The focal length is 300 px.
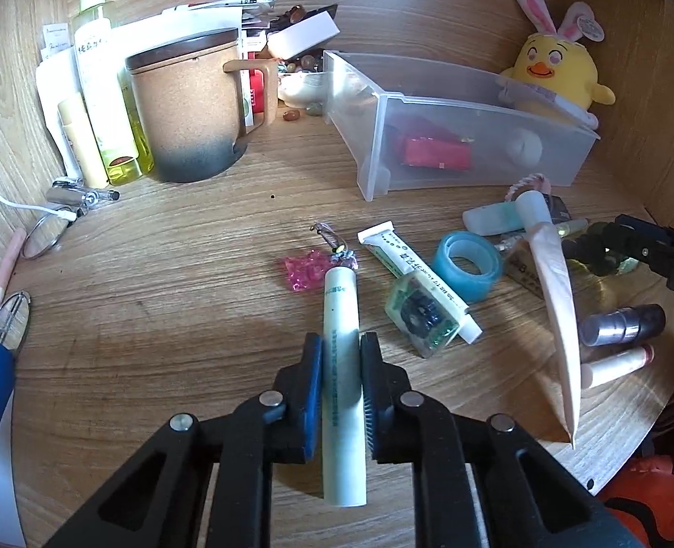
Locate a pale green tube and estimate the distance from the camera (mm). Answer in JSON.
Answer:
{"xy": [341, 380], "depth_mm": 107}

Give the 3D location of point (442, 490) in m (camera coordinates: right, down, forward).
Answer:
(0.021, 0.044, 0.045)

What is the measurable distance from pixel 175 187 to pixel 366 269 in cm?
17.1

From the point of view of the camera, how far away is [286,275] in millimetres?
158

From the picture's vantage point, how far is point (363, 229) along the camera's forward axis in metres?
0.183

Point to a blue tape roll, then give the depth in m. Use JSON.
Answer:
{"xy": [469, 262], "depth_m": 0.166}

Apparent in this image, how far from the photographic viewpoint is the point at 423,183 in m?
0.205

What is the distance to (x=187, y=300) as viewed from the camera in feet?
0.475

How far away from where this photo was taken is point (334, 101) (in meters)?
0.243

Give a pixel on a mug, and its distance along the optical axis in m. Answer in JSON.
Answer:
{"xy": [189, 111], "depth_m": 0.162}

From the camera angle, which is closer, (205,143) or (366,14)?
(205,143)

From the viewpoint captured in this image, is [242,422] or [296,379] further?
[296,379]

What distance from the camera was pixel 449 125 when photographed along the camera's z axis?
0.165 meters

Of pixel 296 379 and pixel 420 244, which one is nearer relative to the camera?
pixel 296 379

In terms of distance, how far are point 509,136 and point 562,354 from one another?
16.5 centimetres

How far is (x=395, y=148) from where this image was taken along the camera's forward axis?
0.570ft

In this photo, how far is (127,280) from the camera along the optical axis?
150 mm

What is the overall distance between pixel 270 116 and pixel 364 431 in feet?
0.650

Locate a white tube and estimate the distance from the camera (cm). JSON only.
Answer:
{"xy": [407, 256], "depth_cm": 15.2}

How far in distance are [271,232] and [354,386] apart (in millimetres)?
110

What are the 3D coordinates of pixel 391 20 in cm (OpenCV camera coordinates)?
(7.4, -35.1, 29.1)
